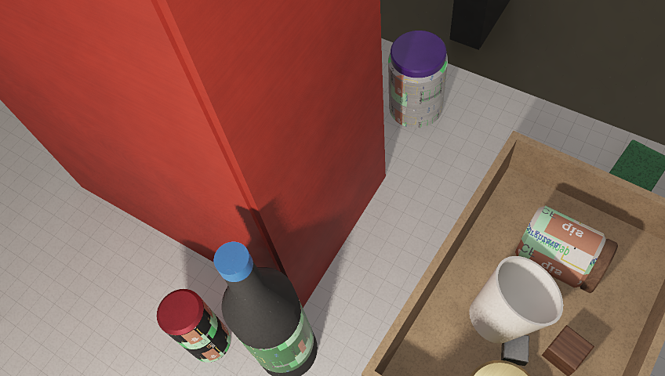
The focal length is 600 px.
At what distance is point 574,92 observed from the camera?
1.85 metres

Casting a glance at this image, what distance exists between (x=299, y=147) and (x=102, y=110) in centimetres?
18.0

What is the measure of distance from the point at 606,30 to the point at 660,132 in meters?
0.41

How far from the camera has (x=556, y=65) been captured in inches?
75.12

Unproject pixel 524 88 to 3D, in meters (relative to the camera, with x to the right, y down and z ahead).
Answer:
(0.600, -0.311, 1.875)

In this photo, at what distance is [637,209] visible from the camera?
76.7cm

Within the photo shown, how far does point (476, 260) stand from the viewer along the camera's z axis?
31.32 inches

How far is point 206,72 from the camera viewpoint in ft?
1.26

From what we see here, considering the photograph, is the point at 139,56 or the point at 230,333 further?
the point at 230,333

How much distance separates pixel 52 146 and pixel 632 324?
30.33 inches

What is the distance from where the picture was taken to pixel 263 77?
44.9cm

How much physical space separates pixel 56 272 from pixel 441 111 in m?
0.61

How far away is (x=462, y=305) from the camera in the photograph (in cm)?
76.7

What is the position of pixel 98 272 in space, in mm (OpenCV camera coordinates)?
(-329, 120, 842)

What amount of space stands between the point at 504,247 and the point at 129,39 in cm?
57.9

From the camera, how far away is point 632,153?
0.83m

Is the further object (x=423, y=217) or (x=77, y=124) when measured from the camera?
(x=423, y=217)

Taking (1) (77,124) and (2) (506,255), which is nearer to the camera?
(1) (77,124)

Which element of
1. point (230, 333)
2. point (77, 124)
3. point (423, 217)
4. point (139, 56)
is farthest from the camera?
point (423, 217)

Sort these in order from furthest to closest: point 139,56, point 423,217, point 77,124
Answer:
point 423,217
point 77,124
point 139,56

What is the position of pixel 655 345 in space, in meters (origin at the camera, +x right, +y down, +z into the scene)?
(0.352, 0.171, 0.653)

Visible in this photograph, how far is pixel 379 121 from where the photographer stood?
2.432ft

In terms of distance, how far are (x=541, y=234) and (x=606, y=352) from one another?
0.16 meters
